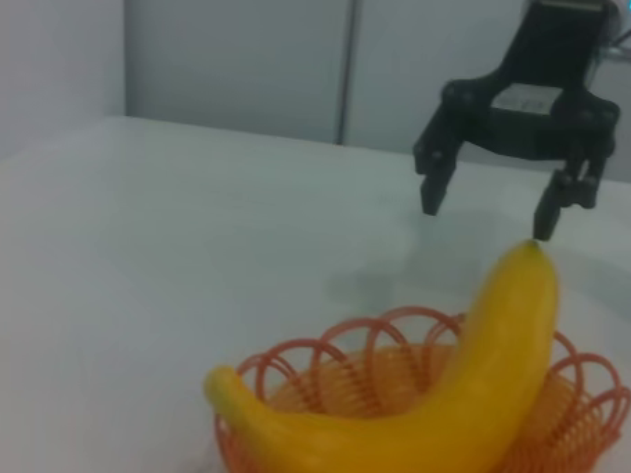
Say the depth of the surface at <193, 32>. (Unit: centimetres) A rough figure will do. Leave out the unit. 94
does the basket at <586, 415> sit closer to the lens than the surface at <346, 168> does Yes
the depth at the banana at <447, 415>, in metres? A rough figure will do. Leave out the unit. 0.32
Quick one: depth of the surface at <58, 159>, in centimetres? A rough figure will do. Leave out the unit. 75
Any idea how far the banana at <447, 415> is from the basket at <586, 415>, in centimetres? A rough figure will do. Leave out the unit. 7
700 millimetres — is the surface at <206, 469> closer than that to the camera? Yes
